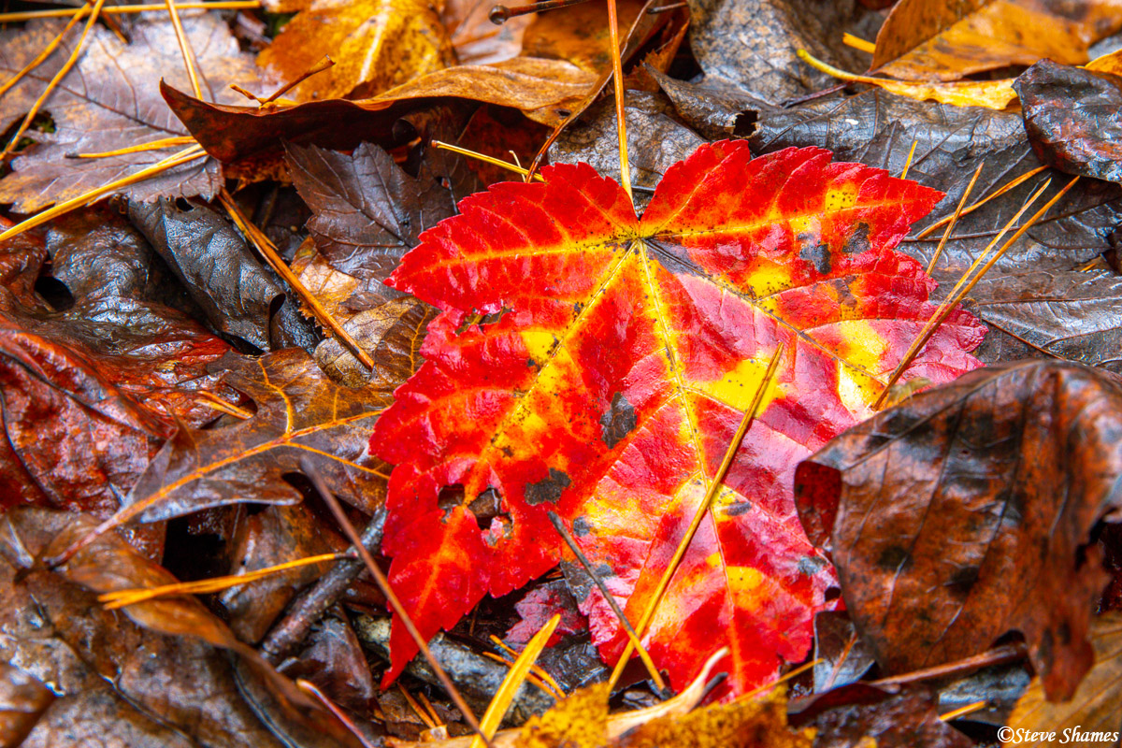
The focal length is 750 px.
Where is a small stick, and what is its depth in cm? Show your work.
Position in the image: (699, 515)
Opposite edges: (611, 686), (780, 343)
Apparent size = sqrt((780 - 611)**2 + (686 - 343)**2) = 382 px
Physical size ~ 5.5 cm
Depth = focal length * physical size / apparent size = 750 * 5.5 / 382 = 10.8 cm
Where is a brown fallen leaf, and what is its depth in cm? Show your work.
Position in the image: (269, 443)
Opposite edges: (114, 517), (409, 365)
Apparent size = sqrt((409 - 114)**2 + (517 - 365)**2) = 332 px
Physical size ~ 5.0 cm
Depth = focal length * physical size / apparent size = 750 * 5.0 / 332 = 11.3 cm
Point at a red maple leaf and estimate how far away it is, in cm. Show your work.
Position in the image: (649, 388)
Opposite edges: (393, 577), (936, 191)
Apparent size = sqrt((936 - 393)**2 + (577 - 191)**2) = 666 px
Physical size ~ 9.8 cm
Depth = focal length * physical size / apparent size = 750 * 9.8 / 666 = 11.0 cm
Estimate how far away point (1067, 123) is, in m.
0.135
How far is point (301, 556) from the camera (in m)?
0.108
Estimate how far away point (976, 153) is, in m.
0.140
